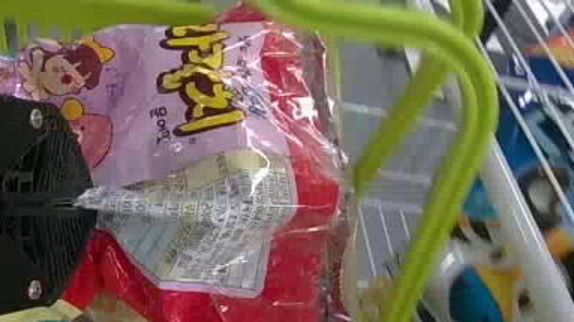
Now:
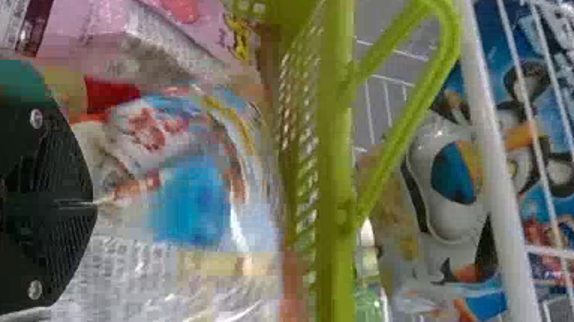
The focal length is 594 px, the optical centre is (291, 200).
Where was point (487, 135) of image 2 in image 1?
[527, 246]
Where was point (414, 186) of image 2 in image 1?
[431, 321]
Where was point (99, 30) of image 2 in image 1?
hidden
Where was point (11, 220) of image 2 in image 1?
on the gripper
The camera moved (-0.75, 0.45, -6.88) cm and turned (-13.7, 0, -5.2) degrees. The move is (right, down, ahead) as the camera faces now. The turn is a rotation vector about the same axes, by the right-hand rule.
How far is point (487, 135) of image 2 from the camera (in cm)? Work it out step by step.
Same point in image 1: (527, 246)
Lens distortion: small
Corrected for the turn = (527, 246) rotated by (13.7, 0, 5.2) degrees = (530, 125)
Shift in x = 530 - 487 = 43 px
Pixels from centre = 530 - 291 = 239 px
Depth = (focal length × move right - pixels from centre × move ahead) / shift = (594 × (-0.75) - 239 × (-6.88)) / 43 = (-445.5 - (-1644.32)) / 43 = 1198.82 / 43 = 27.9 cm
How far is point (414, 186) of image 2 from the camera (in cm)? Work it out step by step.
Same point in image 1: (431, 321)
Lens distortion: small
Corrected for the turn = (431, 321) rotated by (13.7, 0, 5.2) degrees = (423, 189)
Shift in x = 423 - 414 = 9 px, too small to triangulate
Depth by eye ≈ 51.9 cm
